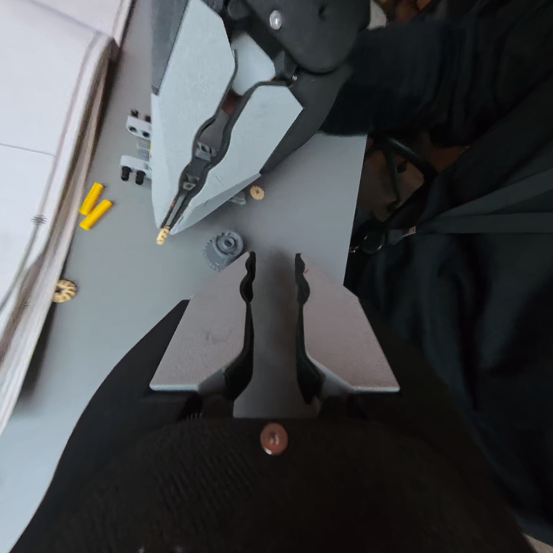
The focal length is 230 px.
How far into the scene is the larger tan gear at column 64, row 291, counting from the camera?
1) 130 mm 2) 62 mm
1)
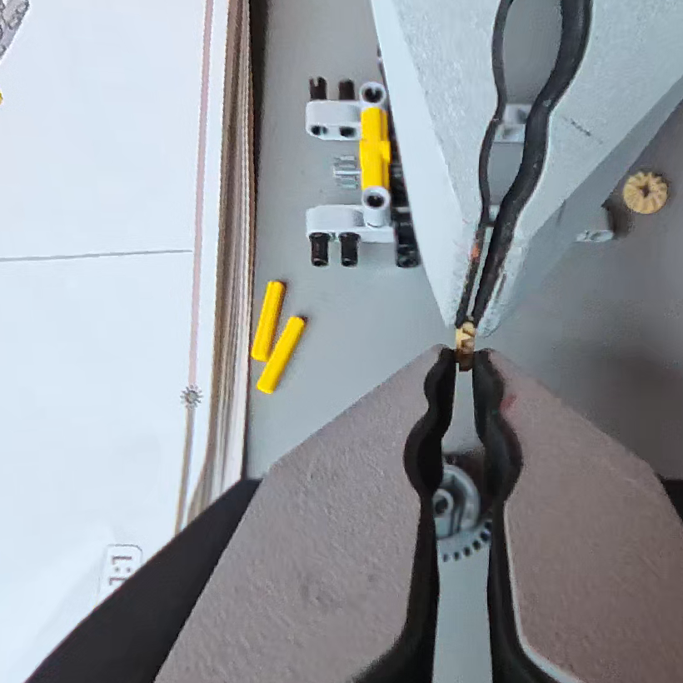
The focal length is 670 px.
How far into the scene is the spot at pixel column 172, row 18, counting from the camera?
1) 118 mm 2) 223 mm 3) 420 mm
2)
